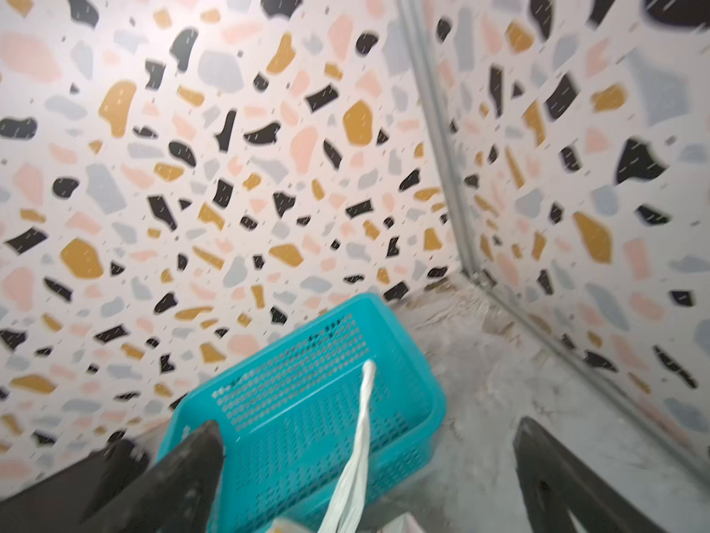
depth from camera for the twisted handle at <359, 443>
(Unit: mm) It's roughly 263 mm from the lens.
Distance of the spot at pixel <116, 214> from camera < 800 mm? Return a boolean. true
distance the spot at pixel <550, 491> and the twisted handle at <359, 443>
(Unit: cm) I get 21.2 cm.
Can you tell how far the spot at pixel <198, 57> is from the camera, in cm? That's 42.0 cm.
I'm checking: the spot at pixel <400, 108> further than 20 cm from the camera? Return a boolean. true
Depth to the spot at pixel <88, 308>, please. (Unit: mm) Estimated at 530 mm.
